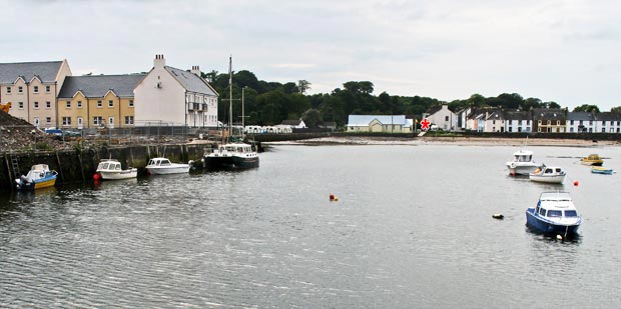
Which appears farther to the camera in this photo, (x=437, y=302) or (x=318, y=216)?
(x=318, y=216)

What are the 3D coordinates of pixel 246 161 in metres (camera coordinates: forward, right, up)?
(65.56, -7.30, -0.80)

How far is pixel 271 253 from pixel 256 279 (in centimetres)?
387

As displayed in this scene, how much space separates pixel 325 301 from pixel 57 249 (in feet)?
42.7

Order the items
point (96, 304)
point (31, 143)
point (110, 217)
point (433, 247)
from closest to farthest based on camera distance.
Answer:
point (96, 304) < point (433, 247) < point (110, 217) < point (31, 143)

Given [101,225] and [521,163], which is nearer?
[101,225]

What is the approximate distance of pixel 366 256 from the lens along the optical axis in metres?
25.0

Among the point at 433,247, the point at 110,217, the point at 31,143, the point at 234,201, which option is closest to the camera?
the point at 433,247

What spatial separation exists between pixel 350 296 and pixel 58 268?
11.5 meters

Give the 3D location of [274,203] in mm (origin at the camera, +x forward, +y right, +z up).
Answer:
(39312, -2446, -3376)

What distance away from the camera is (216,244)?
26.6m

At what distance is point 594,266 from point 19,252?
79.8ft

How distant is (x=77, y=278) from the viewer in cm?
2108

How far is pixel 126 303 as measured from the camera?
18.6m

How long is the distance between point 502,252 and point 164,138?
2052 inches

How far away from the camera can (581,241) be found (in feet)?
93.2

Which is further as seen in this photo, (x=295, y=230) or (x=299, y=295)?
(x=295, y=230)

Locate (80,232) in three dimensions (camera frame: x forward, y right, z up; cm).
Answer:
(2850, -1146, -390)

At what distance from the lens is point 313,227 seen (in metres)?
31.0

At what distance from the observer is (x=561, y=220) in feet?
94.6

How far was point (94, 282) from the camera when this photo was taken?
67.8 ft

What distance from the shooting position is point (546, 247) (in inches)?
1062

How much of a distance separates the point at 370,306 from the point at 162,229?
576 inches
